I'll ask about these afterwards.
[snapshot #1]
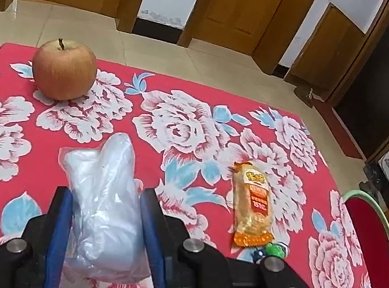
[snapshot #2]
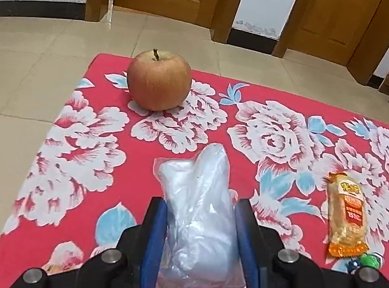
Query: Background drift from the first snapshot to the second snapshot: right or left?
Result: Right.
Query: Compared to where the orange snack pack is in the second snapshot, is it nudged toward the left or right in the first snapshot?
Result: Left.
